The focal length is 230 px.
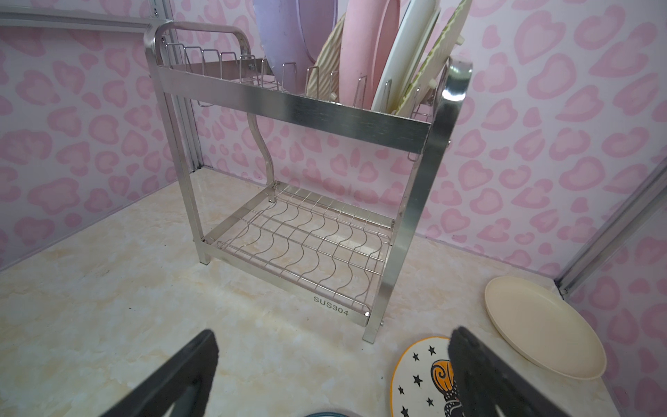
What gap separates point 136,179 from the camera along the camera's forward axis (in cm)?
72.2

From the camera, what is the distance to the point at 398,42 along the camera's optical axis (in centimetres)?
22.0

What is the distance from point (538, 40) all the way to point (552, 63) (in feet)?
0.160

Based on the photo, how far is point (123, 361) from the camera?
359mm

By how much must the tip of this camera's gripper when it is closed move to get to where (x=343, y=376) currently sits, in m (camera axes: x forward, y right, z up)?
(0.280, 0.021, -0.200)

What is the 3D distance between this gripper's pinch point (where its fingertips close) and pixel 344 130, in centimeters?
20.8

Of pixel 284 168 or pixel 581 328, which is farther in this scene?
pixel 284 168

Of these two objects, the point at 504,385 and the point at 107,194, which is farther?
the point at 107,194

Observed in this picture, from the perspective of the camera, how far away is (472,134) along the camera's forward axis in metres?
0.537

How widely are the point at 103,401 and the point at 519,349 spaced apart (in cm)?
66.4

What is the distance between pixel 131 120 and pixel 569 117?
1.068m

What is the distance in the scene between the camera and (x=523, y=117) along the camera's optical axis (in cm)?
49.0

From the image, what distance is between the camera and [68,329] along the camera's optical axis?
15.22 inches

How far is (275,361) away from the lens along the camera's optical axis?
0.382m

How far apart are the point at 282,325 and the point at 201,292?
178 mm

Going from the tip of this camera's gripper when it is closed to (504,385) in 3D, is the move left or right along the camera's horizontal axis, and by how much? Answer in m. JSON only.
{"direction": "right", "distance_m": 0.047}

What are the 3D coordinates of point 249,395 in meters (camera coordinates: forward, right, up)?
(0.342, -0.120, -0.256)

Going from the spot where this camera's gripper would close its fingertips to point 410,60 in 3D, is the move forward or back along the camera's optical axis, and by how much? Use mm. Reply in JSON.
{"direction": "forward", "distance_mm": 151}

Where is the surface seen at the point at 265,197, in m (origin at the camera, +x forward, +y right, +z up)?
(0.669, -0.187, 0.032)

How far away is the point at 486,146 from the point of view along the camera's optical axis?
539 millimetres

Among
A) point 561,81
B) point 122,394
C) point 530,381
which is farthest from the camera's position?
point 561,81

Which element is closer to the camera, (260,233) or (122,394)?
(122,394)

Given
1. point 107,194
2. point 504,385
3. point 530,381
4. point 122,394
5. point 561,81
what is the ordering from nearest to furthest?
point 504,385 → point 122,394 → point 530,381 → point 561,81 → point 107,194

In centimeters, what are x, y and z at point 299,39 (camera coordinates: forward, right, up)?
(26.1, -3.6, 17.9)

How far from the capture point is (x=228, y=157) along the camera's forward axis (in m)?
0.841

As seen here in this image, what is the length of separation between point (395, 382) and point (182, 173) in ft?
1.542

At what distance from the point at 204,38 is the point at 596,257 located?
1129 mm
